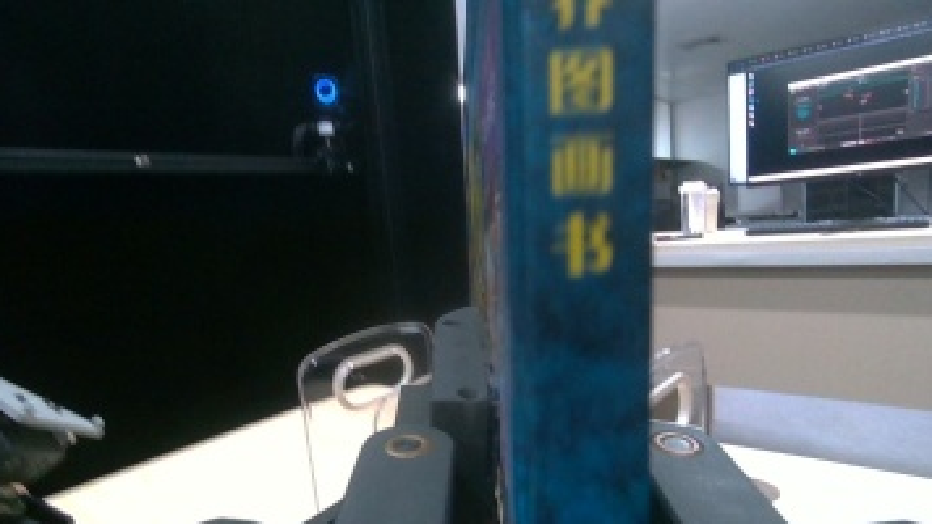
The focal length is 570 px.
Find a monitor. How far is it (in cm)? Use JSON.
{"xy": [880, 100], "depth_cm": 149.7}
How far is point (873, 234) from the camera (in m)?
1.35
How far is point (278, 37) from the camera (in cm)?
153.1
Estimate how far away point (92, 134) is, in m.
1.24
